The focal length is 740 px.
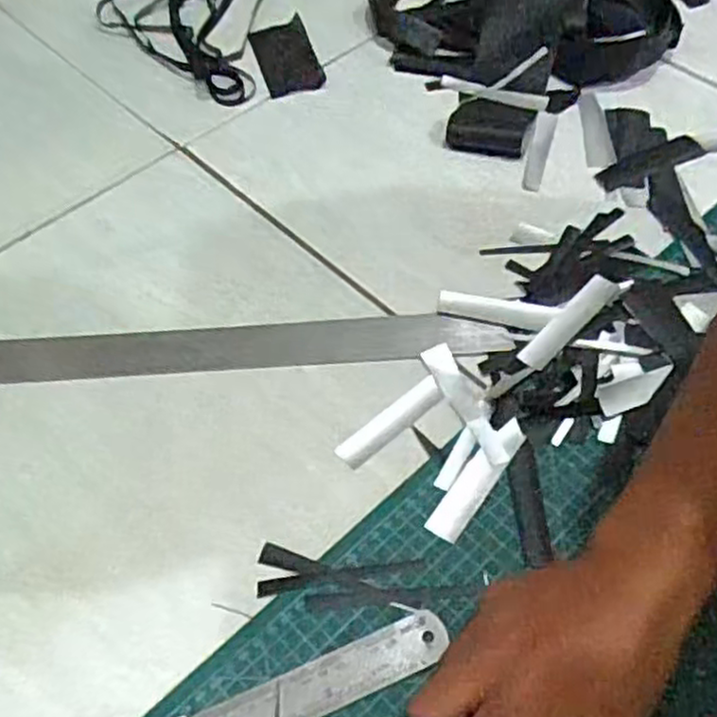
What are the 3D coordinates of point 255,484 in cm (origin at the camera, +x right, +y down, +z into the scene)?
(-6.5, 8.1, 46.6)

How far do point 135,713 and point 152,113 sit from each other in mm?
507

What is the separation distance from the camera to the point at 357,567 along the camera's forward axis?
0.425 metres

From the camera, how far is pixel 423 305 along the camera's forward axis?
21.25 inches

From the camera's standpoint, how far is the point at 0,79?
2.344 ft

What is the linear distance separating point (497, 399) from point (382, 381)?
0.079m

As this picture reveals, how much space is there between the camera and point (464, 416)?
1.588ft

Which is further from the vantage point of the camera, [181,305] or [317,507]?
[181,305]

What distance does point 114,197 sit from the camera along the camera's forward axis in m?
0.619

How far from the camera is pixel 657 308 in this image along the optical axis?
525mm

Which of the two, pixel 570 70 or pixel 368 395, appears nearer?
pixel 368 395

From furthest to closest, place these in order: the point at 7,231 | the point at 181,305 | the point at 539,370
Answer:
1. the point at 7,231
2. the point at 181,305
3. the point at 539,370

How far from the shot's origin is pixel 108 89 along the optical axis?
0.701 m

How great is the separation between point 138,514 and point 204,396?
0.091 m

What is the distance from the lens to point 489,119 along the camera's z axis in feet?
2.151

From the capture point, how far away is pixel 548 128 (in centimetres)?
64.9

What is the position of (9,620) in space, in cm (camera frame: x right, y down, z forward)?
(-20.0, 15.1, 41.9)

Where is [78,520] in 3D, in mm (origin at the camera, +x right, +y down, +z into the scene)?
(-174, 101, 456)

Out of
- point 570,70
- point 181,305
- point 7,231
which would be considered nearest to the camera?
point 181,305

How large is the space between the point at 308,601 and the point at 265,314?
21.7 cm

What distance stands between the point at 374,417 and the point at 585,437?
0.452ft

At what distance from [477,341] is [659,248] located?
0.170 metres
